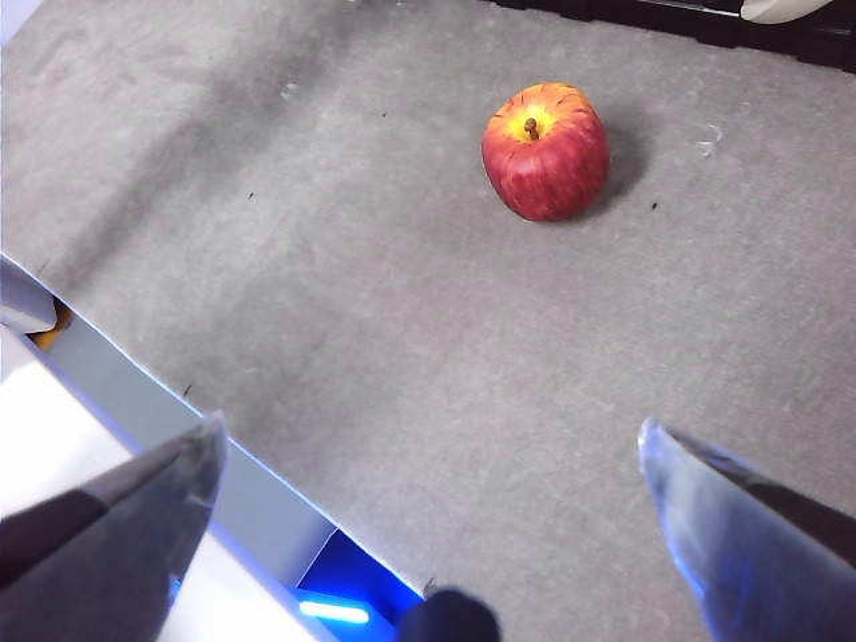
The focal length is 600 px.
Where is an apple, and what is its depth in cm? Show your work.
Position in the image: (545, 150)
Opposite edges: (516, 93), (576, 213)
Size in the image = sqrt((576 - 516)^2 + (213 - 93)^2) = 134 px
Real size ≈ 7.5 cm
Distance from the camera = focal length * real size / size in the image = 600 * 7.5 / 134 = 33.6 cm
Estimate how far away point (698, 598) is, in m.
0.104
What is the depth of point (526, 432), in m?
0.333
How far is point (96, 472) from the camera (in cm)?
42.8
